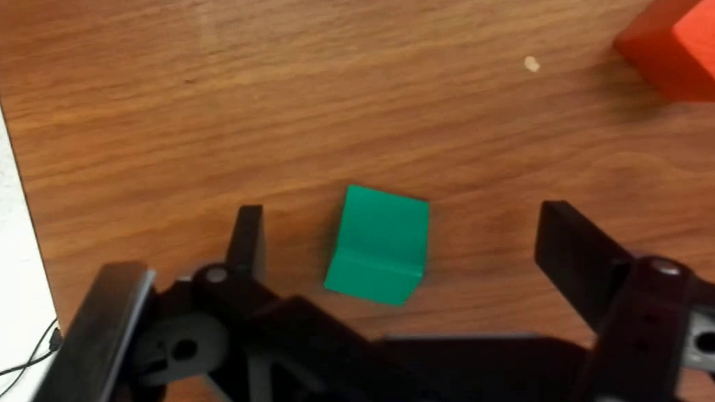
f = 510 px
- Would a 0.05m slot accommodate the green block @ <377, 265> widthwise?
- yes
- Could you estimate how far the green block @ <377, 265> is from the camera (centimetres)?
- 15.8cm
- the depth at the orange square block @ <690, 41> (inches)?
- 5.3in
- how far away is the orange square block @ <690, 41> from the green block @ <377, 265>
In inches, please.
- 4.2in
